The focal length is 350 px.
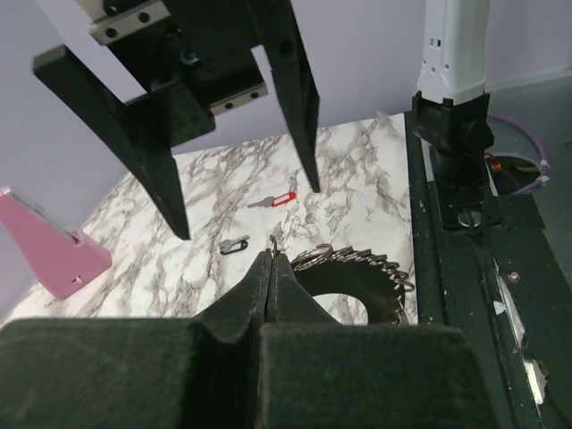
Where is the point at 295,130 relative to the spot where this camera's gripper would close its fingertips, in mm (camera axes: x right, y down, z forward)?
(10, -69, 52)

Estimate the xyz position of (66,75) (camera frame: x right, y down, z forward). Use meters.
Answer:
(-0.116, -0.075, 0.181)

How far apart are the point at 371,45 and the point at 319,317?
0.734 m

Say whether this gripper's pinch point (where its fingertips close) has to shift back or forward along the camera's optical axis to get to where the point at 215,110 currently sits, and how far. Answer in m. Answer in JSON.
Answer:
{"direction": "forward", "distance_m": 0.099}

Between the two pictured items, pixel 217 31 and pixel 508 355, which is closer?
pixel 217 31

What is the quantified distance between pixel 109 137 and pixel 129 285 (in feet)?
1.468

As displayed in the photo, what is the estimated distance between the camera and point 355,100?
0.781 meters

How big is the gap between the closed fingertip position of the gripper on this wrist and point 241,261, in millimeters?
405

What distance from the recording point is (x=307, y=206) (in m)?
0.594

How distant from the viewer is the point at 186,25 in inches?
7.39

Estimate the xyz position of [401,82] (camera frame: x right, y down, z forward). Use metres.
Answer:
(0.240, -0.288, 0.737)

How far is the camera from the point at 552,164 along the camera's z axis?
0.490 meters

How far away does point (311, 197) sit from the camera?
0.608 meters

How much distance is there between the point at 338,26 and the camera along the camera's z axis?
0.682 m

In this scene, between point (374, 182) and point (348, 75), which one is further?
point (348, 75)

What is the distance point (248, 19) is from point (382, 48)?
0.594 meters

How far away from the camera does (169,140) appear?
0.842 feet

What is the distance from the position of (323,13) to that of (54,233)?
0.630m

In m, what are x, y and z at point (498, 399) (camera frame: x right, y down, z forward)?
(0.189, 0.162, 0.311)

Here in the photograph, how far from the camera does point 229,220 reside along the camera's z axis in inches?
24.96

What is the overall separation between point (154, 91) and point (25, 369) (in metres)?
0.218

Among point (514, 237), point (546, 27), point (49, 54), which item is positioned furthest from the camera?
point (546, 27)

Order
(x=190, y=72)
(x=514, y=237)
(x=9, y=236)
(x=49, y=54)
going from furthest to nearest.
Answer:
(x=9, y=236) > (x=514, y=237) > (x=190, y=72) > (x=49, y=54)

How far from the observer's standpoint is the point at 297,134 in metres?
0.202

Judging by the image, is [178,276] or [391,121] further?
[391,121]

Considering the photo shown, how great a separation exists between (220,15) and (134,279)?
0.512 meters

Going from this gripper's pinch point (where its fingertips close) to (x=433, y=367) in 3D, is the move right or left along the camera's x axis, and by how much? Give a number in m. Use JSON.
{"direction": "right", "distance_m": 0.019}
